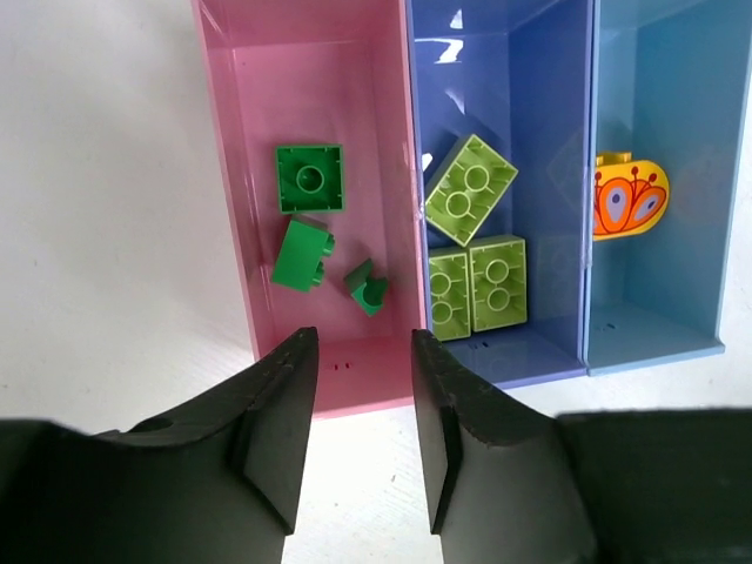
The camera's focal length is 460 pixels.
- Suppose someone rolled the green brick near (474, 176) directly at the small dark green lego near (299, 269). Would it head toward the left or right of the photo?
= left
- Suppose the image is rotated so its right edge becomes the top edge. Would the green brick near (474, 176) be above or below the small dark green lego near (299, 269)?
= above
- To drag a selection box from the center of the small dark green lego near (299, 269) to the center of the green brick near (474, 176) in top-origin pixel coordinates, would the y displacement be negative or positive?
= negative
